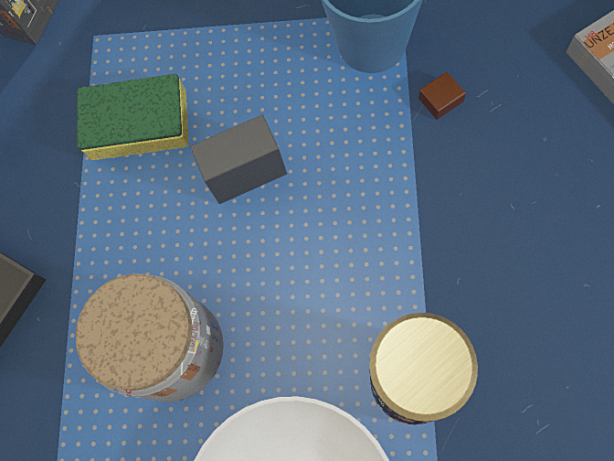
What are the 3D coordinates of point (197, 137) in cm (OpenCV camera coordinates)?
(-9.9, -8.4, 60.1)

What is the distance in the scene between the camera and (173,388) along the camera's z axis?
1.531ft

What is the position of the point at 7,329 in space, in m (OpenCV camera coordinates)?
(-0.252, 0.084, 0.558)

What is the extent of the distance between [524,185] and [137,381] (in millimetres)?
349

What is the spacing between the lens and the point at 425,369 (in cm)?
40.3

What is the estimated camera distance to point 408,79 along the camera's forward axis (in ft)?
1.965

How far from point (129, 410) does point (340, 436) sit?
0.568 feet

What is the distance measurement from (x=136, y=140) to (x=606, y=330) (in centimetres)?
41.7

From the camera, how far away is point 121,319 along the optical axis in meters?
0.450

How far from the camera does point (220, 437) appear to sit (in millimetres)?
490

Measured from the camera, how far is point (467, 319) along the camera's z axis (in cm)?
53.0

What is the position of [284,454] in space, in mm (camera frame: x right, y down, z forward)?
(-17, 172, 509)

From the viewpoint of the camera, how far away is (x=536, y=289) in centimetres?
53.2

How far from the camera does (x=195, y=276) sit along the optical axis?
56.2 centimetres

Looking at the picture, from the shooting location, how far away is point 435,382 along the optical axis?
400 millimetres

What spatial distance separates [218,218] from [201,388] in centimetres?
14.6

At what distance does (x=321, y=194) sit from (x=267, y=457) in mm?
220
